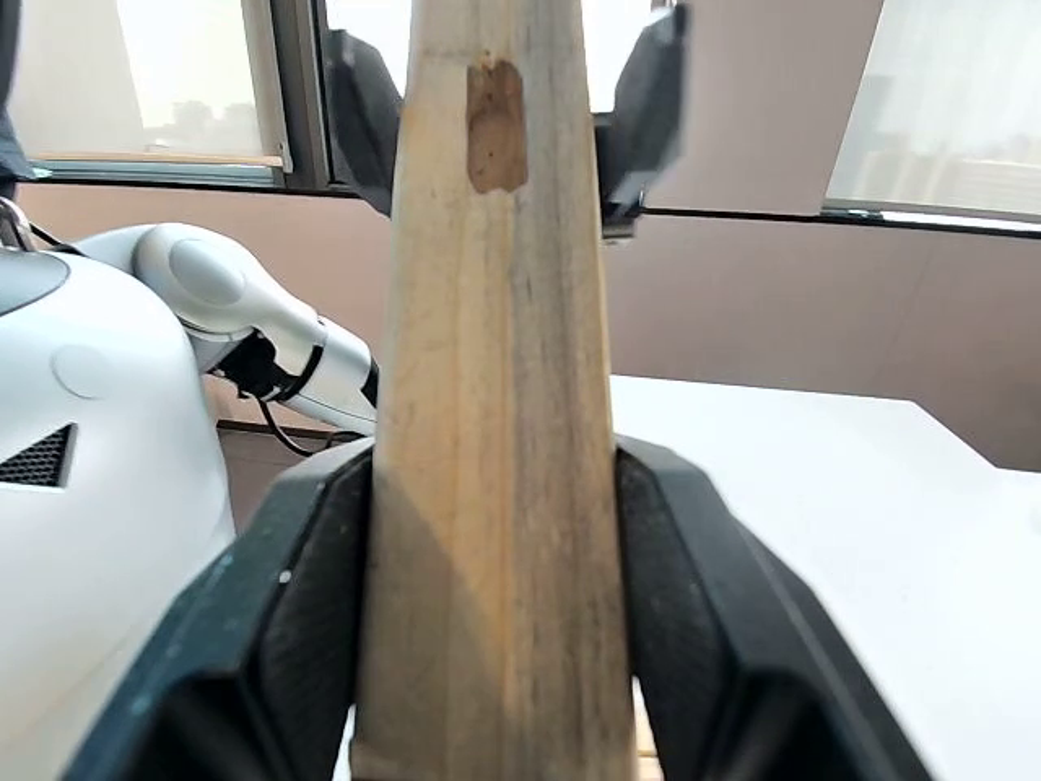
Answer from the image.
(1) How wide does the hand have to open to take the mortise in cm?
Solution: 1.2 cm.
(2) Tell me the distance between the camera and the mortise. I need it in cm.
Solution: 10.0 cm.
